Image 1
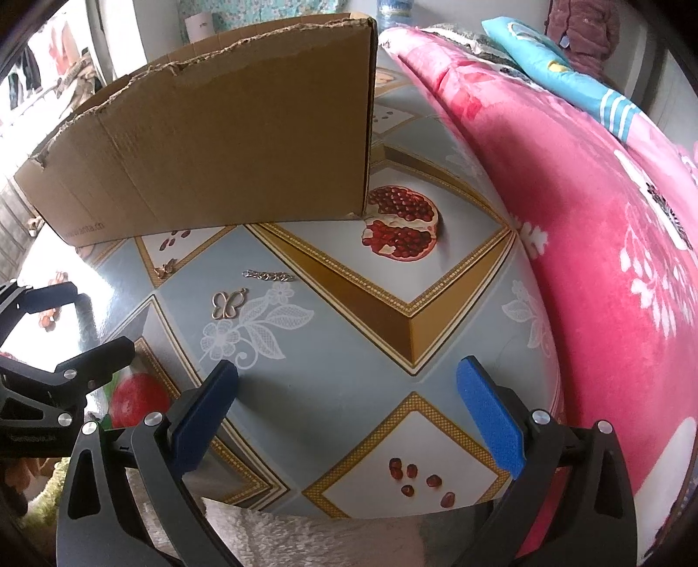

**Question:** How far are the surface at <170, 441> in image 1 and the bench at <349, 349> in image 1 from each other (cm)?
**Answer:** Roughly 8 centimeters in a straight line.

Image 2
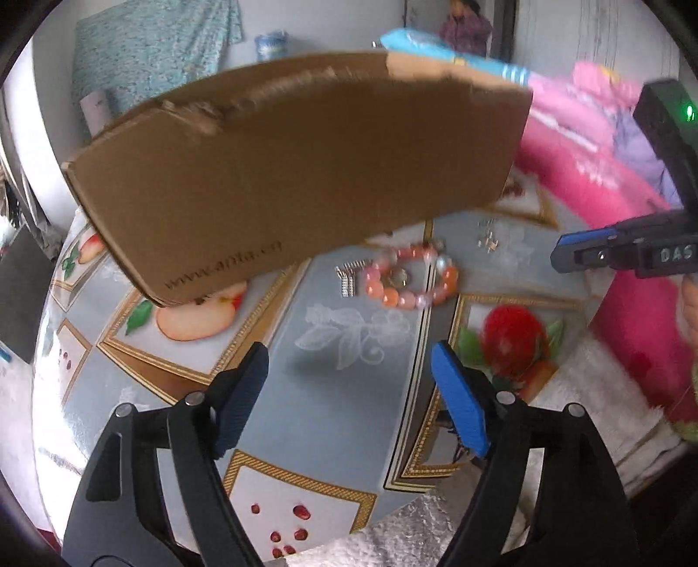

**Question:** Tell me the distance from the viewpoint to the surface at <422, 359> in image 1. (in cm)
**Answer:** 12 centimeters from the camera.

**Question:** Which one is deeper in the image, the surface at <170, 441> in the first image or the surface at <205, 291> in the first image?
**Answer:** The surface at <205, 291> in the first image is more distant.

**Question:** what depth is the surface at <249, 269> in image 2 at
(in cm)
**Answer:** Looks like 16 centimeters.

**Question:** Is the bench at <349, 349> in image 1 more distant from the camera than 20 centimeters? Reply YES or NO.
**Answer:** NO

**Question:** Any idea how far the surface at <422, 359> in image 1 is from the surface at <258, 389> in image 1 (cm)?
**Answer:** About 8 centimeters apart.

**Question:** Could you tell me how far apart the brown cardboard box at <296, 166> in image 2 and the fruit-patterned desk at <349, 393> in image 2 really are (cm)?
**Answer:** About 11 centimeters, straight-line.

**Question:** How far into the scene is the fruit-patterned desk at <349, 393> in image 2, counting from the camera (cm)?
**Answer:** I'd estimate 12 centimeters.

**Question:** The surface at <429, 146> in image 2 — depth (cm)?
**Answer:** Maybe 14 centimeters.

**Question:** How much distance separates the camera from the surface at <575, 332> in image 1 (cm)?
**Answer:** Around 14 centimeters.

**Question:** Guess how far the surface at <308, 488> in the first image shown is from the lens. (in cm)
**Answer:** 9 centimeters, roughly.

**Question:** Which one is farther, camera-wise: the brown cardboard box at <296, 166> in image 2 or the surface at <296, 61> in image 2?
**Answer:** the surface at <296, 61> in image 2

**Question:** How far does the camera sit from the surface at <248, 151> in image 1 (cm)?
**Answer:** The camera is 11 centimeters from the surface at <248, 151> in image 1.

